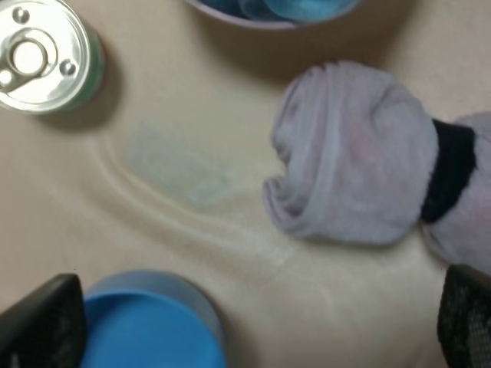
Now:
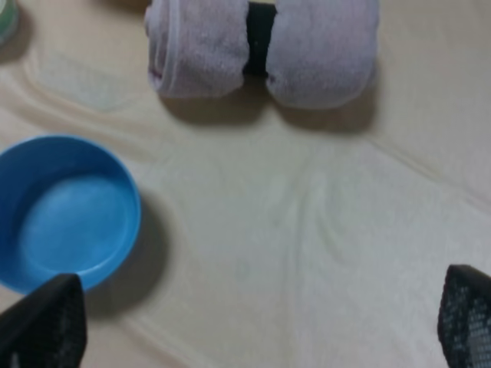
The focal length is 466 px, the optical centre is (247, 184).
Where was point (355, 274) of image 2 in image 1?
out of view
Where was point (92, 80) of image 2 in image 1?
[190, 167]
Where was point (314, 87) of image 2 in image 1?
out of view
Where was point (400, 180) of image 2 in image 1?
out of view
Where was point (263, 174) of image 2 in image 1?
[385, 316]
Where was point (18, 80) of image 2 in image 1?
[98, 158]
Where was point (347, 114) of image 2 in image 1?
out of view
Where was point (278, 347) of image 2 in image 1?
out of view
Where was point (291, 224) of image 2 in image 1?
out of view
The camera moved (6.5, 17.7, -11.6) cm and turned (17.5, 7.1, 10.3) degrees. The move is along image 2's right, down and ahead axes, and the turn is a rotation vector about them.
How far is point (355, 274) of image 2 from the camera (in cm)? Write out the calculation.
Match in image 1: out of view, so can't triangulate
Depth ≈ 40.1 cm
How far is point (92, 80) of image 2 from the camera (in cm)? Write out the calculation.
Match in image 1: (190, 167)
Lens distortion: small
Corrected for the turn = (190, 167) rotated by (-17.5, -7.1, -10.3) degrees = (138, 330)
Disparity in y = 330 - 80 = 250 px
Pixels from centre = 330 - 184 = 146 px
Depth = (focal length × move down - pixels from centre × move ahead) / disparity = (466 × 17.7 - 146 × (-11.6)) / 250 = (8248.2 - (-1693.6)) / 250 = 9941.8 / 250 = 39.8 cm
